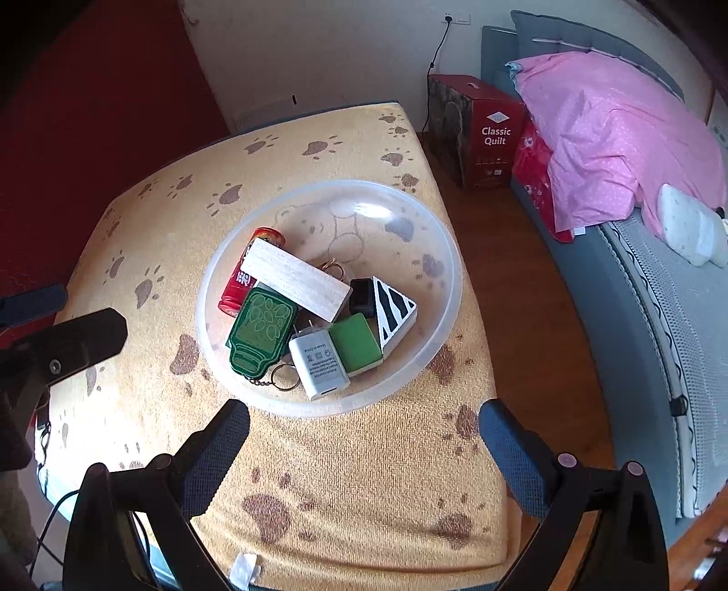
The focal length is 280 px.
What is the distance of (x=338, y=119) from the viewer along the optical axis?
402 mm

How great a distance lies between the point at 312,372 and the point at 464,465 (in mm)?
126

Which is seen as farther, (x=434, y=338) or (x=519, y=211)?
(x=519, y=211)

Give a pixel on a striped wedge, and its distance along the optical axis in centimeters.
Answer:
(394, 312), 19.7 centimeters

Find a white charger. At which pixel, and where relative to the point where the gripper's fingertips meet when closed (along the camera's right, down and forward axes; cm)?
(321, 364), offset (-3.1, -0.7, 5.7)

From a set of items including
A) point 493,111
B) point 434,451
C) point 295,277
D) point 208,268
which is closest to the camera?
point 434,451

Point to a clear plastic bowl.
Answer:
(437, 318)

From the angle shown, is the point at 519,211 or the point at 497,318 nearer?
the point at 497,318

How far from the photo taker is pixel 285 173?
0.339 m

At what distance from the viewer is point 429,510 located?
6.34 inches

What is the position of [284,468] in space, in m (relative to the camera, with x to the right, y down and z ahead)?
(-0.061, 0.112, 0.185)

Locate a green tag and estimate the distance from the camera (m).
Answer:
[260, 332], 0.192 m

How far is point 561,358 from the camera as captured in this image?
84.1 centimetres

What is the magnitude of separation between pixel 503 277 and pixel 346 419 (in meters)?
1.030

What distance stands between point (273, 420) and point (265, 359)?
0.172ft

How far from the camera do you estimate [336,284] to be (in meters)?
0.200

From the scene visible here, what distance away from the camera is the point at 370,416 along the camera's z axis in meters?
0.197

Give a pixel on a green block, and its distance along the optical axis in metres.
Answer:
(357, 343), 0.201 metres

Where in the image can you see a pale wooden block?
(296,284)

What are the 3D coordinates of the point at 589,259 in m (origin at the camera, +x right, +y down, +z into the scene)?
(0.811, -0.220, 0.760)

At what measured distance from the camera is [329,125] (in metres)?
0.393

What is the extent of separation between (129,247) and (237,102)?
1.450 meters

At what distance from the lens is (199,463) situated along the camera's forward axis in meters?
0.067
